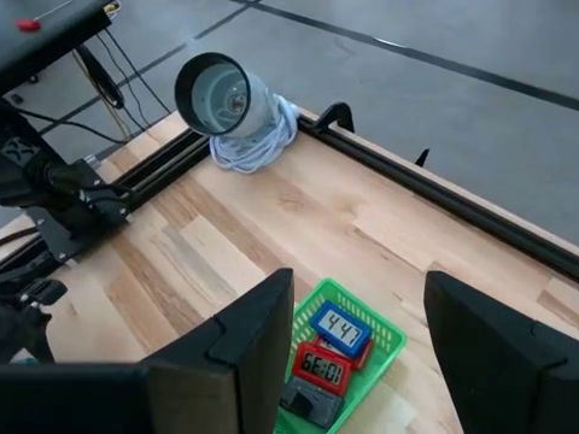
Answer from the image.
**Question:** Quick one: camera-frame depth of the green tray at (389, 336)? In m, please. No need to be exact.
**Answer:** The depth is 0.40 m.

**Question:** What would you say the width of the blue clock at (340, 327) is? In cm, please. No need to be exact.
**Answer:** About 4 cm across.

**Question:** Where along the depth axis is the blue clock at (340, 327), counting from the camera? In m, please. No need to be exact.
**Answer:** Close to 0.43 m.

